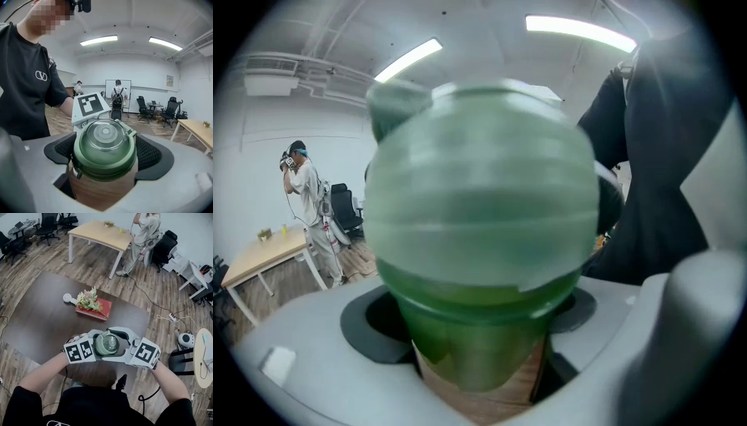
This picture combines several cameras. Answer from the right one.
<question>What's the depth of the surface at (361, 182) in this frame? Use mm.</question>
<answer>It's about 2351 millimeters away.</answer>
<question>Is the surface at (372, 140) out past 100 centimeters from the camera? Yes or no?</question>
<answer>yes</answer>
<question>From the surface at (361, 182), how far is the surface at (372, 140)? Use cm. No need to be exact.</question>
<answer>Approximately 109 centimeters.</answer>
